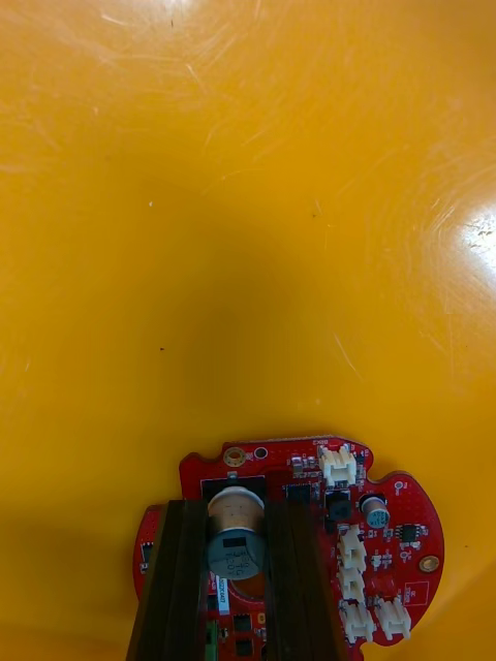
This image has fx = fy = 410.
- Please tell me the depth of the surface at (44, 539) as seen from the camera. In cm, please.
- The surface at (44, 539) is at a depth of 11.0 centimeters.
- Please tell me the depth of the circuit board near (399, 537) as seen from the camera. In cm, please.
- The circuit board near (399, 537) is at a depth of 11.9 centimeters.
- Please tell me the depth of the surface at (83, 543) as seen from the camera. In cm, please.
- The surface at (83, 543) is at a depth of 11.2 centimeters.
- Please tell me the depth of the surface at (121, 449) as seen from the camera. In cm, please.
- The surface at (121, 449) is at a depth of 10.2 centimeters.
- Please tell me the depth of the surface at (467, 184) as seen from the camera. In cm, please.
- The surface at (467, 184) is at a depth of 9.1 centimeters.
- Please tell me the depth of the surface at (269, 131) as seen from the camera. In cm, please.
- The surface at (269, 131) is at a depth of 7.9 centimeters.
